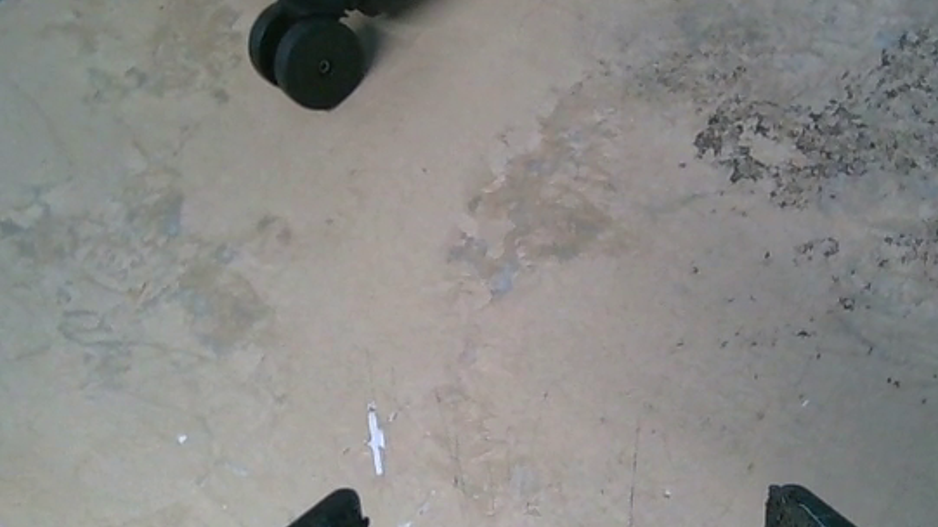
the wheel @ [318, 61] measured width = 5.7 cm
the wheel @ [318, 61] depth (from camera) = 41.2 cm
